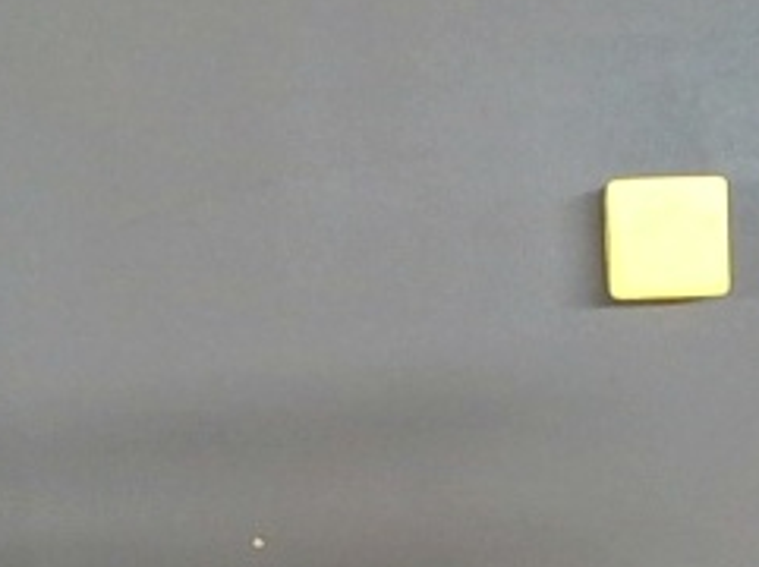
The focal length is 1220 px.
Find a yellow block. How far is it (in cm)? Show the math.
Pixel: (666, 237)
Opposite edges: (603, 239), (732, 239)
Span in the image = 732 - 603 = 129 px
Actual span ≈ 5.3 cm
Distance from the camera = focal length * actual span / span in the image = 1220 * 5.3 / 129 = 50.1 cm
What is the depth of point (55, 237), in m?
0.56
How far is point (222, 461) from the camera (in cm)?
57.4
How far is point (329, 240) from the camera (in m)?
0.56
